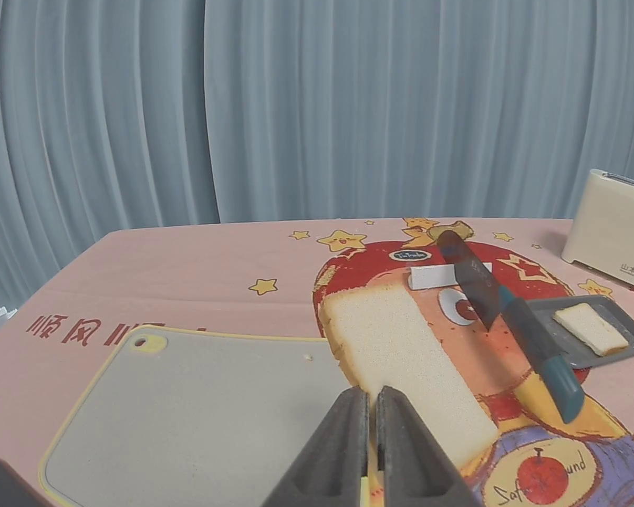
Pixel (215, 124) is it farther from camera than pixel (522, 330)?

yep

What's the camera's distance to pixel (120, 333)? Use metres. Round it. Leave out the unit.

0.28

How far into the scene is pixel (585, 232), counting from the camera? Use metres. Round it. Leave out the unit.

0.31

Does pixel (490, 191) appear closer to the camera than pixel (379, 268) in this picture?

nope

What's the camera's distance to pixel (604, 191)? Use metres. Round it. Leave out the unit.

0.27

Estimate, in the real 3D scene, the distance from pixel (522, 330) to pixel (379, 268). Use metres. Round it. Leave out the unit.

0.22

